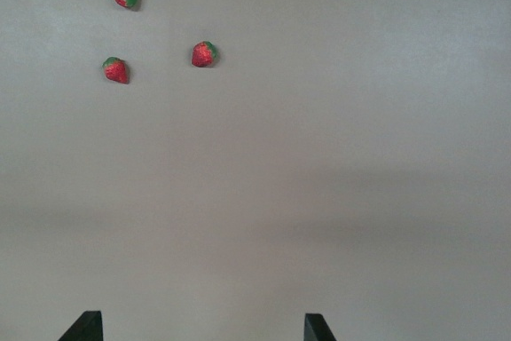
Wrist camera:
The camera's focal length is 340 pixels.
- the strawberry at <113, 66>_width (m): 0.03
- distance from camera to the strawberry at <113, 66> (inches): 19
